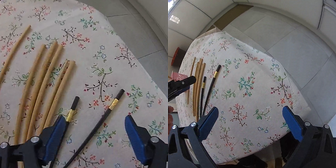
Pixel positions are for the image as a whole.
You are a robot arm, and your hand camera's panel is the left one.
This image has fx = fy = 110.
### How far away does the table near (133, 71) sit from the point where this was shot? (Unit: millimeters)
201

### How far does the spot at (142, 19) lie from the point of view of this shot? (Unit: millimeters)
602

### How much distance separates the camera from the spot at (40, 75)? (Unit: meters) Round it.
0.18

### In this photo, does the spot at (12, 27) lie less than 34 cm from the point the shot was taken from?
Yes.

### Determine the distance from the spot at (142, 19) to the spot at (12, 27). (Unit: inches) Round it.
29

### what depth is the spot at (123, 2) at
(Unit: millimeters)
625

